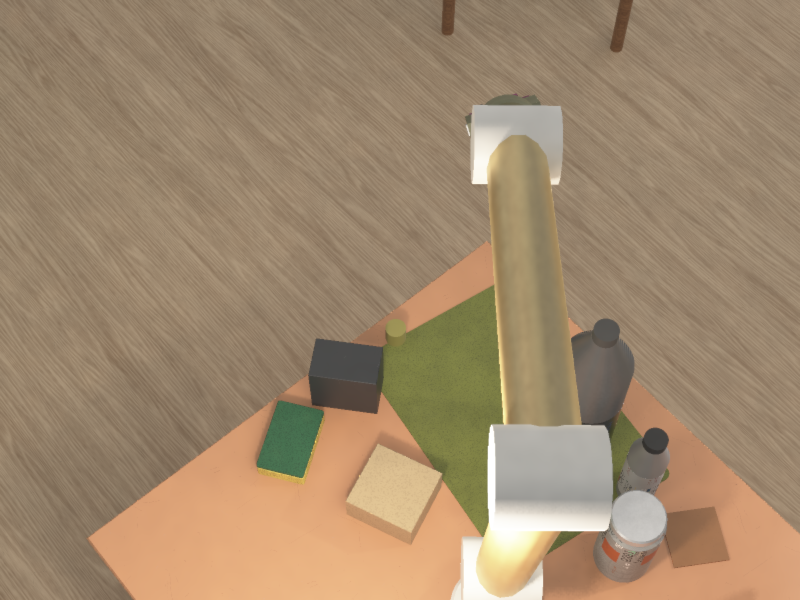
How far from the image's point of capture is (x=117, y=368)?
97.38 inches

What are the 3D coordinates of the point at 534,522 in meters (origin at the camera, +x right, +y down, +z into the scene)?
(0.102, 0.169, 0.976)

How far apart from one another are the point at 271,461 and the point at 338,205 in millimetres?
1066

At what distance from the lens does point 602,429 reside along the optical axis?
0.991m

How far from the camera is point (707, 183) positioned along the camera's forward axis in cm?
269.7

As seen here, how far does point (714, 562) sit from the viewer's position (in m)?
1.644

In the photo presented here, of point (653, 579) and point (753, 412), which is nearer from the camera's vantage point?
point (653, 579)

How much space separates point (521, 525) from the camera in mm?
979

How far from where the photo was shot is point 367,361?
1686 millimetres

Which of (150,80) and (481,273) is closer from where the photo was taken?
(481,273)

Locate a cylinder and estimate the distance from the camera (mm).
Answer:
(395, 332), 1780 mm

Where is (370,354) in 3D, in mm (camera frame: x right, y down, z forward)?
(-39, 72, 1692)

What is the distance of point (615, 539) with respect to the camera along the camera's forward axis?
153.0 cm

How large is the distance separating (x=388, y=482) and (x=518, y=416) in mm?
655

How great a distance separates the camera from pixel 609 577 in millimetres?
1623

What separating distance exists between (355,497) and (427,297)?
0.341 m

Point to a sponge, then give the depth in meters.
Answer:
(290, 442), 1.696 meters

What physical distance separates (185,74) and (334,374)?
4.485 feet

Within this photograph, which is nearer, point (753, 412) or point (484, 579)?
point (484, 579)
